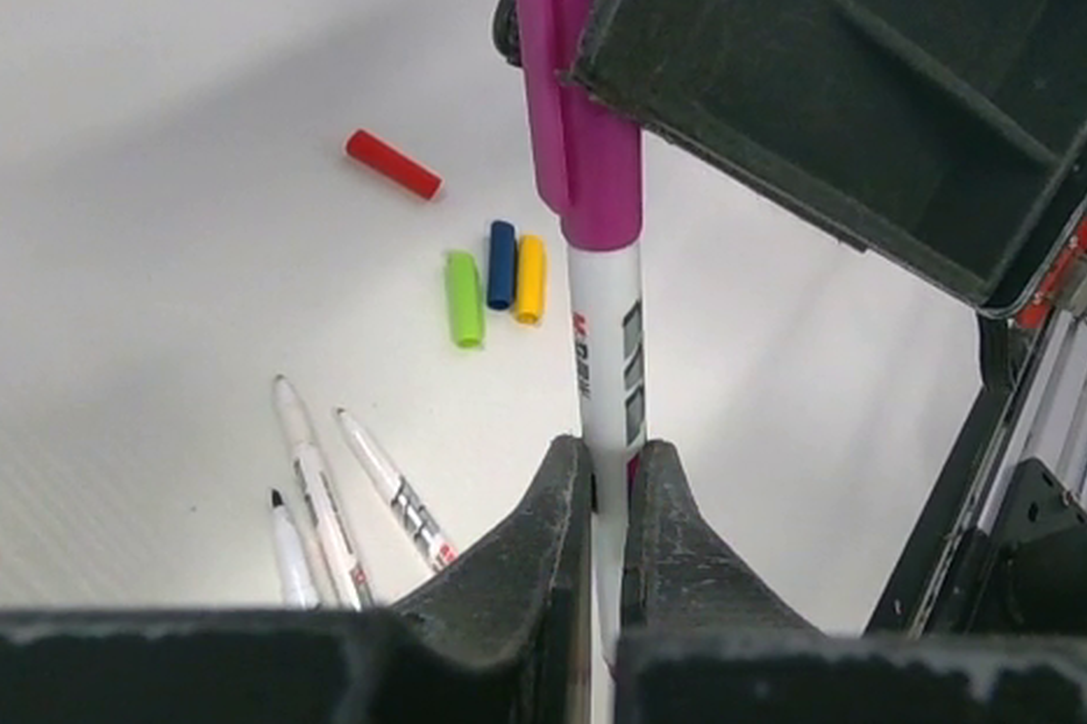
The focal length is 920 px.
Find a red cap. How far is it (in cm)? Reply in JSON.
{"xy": [366, 147], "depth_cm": 38.8}
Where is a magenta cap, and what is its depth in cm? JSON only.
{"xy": [587, 147], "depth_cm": 10.7}
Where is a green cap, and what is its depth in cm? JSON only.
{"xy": [464, 282], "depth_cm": 38.6}
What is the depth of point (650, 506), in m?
0.110
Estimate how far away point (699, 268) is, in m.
0.487
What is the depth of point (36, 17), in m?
0.339
